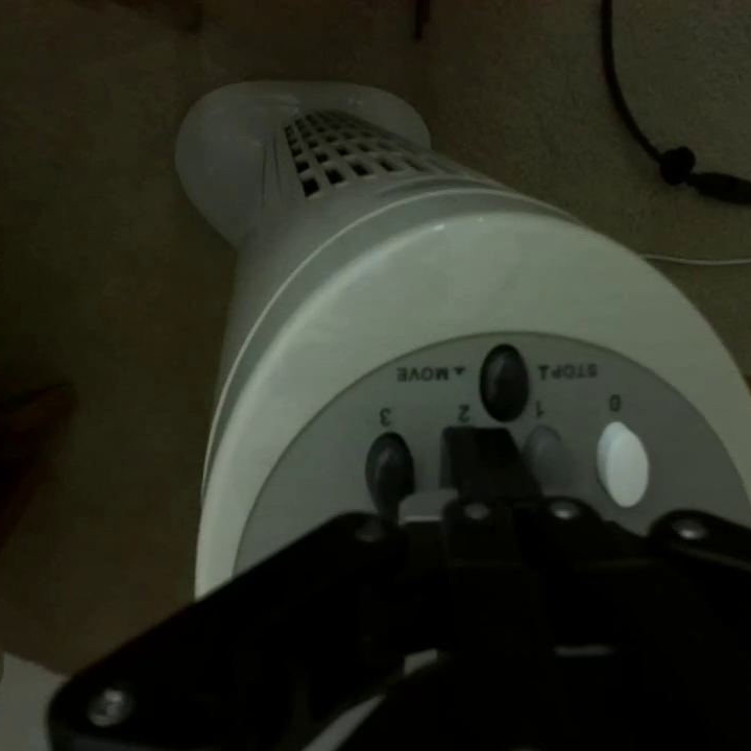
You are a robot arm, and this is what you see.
Operator: What's the length of the vector from the white button near (623, 464) to the greyish button near (546, 455)? Answer in a sentence.
Robot: The distance of the white button near (623, 464) from the greyish button near (546, 455) is about 19mm.
Operator: How far from the camera would you say the dark button near (390, 470) is? Answer in a sentence.
Robot: From where the picture was taken, the dark button near (390, 470) is about 166mm away.
Operator: To pick up the white button near (623, 464), how wide is it across? Answer in a sentence.
Robot: A grasp on the white button near (623, 464) requires a jaw opening of about 12mm.
Operator: How long would the white button near (623, 464) be if I held it up to a ruler? Answer in a sentence.
Robot: Judging from the image, the white button near (623, 464) is about 19mm long.
